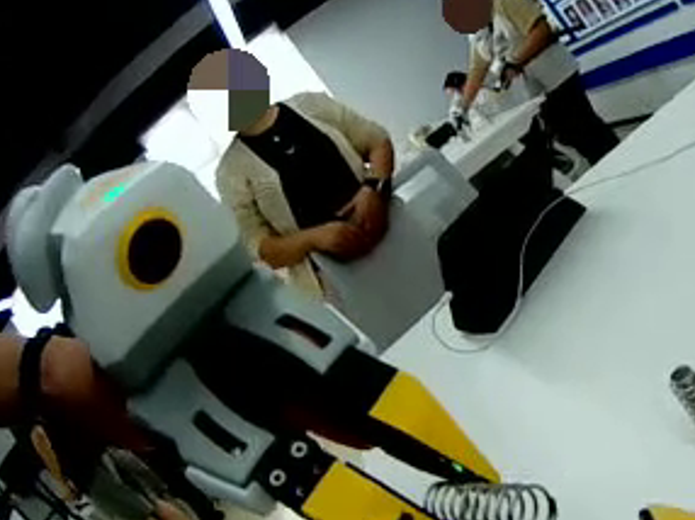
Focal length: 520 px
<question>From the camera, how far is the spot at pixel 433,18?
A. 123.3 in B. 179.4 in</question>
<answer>B. 179.4 in</answer>
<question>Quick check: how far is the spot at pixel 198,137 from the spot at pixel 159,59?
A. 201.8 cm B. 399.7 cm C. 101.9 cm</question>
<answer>C. 101.9 cm</answer>
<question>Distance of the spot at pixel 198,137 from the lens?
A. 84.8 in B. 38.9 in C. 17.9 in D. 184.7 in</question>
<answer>D. 184.7 in</answer>
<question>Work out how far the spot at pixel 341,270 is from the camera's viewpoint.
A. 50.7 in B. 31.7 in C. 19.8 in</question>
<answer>A. 50.7 in</answer>
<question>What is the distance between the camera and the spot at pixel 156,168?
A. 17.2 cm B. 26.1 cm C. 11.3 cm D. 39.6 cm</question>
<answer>A. 17.2 cm</answer>
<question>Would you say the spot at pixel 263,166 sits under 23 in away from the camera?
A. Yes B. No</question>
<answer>B. No</answer>
